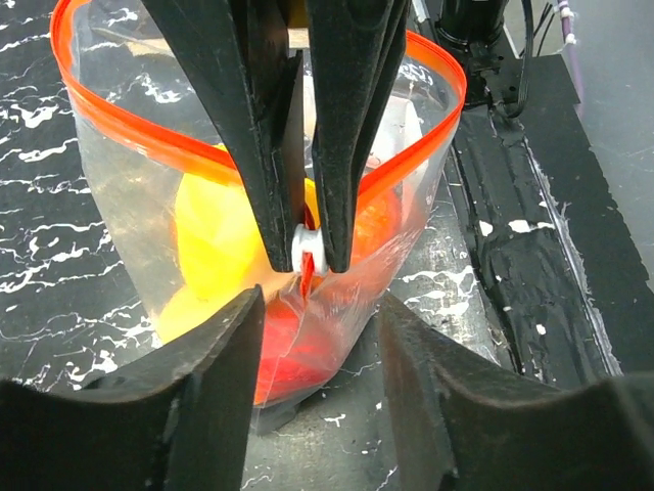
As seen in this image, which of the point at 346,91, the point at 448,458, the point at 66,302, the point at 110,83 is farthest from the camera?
the point at 110,83

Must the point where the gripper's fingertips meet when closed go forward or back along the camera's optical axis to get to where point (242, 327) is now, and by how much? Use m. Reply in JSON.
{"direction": "back", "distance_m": 0.031}

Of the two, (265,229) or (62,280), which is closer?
(265,229)

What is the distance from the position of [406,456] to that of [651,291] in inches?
13.30

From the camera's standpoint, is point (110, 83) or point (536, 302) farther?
point (110, 83)

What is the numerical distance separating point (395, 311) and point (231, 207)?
0.09 m

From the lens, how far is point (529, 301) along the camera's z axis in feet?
1.16

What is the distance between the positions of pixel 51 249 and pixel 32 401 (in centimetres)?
44.1

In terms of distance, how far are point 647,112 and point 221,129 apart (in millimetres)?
455

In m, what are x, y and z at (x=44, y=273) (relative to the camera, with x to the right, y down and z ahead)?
(-0.261, 0.026, 0.404)

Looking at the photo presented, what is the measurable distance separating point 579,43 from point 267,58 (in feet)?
1.53

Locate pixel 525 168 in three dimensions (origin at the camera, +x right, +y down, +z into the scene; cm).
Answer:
(17.9, -7.0, 39.8)

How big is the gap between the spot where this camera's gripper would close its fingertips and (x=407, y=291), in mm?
226

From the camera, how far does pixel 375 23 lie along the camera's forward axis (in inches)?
3.30

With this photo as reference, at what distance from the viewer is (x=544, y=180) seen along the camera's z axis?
1.275 feet

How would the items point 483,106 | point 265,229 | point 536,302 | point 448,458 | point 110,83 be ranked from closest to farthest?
point 448,458
point 265,229
point 536,302
point 483,106
point 110,83

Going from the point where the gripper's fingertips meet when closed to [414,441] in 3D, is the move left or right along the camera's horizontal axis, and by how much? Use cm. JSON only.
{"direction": "right", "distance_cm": 2.1}

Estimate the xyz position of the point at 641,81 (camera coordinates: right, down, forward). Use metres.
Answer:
(0.303, -0.158, 0.423)

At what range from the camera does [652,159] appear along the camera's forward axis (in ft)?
1.28

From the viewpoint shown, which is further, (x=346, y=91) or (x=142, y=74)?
(x=142, y=74)

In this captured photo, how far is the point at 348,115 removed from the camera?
0.322 feet

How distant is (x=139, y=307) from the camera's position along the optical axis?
382 millimetres

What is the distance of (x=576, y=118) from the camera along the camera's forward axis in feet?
1.35

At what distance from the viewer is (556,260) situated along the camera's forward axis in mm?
362

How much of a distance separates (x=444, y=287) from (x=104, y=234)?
312mm

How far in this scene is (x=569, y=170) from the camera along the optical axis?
39.0cm

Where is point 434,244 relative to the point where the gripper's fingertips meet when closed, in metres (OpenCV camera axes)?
(0.094, -0.021, 0.228)
